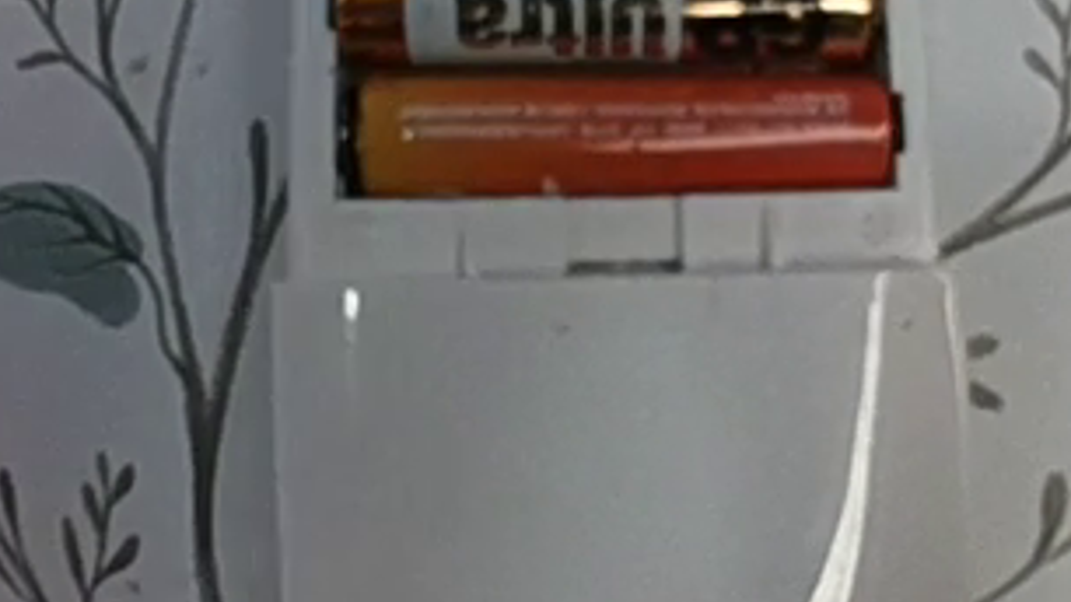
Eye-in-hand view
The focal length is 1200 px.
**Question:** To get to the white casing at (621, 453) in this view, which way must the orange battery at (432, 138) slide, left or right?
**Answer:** right

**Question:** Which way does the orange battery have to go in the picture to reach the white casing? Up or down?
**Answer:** down

